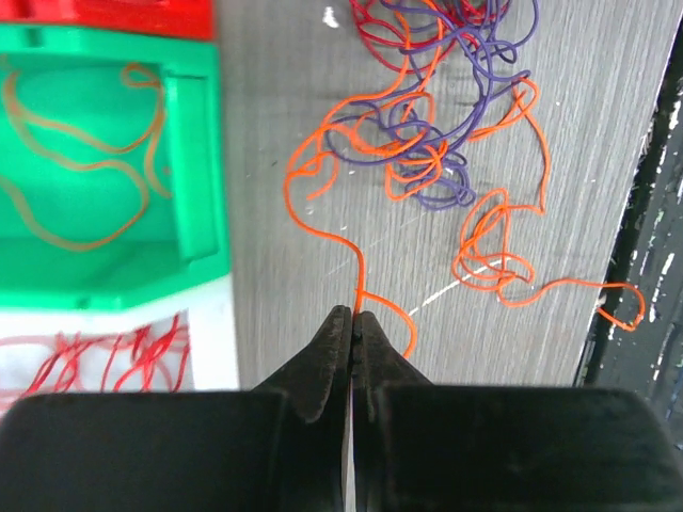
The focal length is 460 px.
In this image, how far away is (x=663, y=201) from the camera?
28.1 cm

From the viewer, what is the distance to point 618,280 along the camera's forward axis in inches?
11.78

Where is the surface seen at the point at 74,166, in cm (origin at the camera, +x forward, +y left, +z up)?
(26.9, 15.3, 5.1)

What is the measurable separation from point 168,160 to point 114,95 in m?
0.043

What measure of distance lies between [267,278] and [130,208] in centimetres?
9.1

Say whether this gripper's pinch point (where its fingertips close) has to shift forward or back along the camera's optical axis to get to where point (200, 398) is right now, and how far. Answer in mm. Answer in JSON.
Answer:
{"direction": "back", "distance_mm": 114}

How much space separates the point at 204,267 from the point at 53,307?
7.1cm

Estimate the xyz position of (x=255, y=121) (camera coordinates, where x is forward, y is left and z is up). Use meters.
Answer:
(0.264, 0.049, 0.077)

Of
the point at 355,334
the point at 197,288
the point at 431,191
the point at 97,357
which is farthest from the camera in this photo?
the point at 97,357

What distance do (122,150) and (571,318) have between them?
0.991 feet

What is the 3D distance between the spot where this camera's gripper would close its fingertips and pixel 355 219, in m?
0.141

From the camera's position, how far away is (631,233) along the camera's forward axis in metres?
0.289

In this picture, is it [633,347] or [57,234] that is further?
[633,347]

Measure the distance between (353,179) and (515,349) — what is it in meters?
0.164

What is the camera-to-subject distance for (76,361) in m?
0.306

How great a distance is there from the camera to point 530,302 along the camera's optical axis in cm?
30.4

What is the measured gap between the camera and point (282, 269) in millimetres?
295

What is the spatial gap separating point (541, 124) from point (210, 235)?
0.198 meters

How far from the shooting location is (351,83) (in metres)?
0.257

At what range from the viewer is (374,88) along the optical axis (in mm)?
258

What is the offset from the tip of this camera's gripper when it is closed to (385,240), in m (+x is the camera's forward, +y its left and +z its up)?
(0.139, -0.025, 0.028)

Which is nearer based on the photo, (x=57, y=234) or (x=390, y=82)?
(x=390, y=82)

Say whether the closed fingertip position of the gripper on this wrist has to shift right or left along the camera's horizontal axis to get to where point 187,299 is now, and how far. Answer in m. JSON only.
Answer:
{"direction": "left", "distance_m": 0.083}

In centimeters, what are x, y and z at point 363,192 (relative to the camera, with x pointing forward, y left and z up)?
(27.8, -1.3, 3.8)

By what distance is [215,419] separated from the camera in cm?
3.4

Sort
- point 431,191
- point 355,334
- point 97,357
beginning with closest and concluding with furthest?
1. point 355,334
2. point 431,191
3. point 97,357
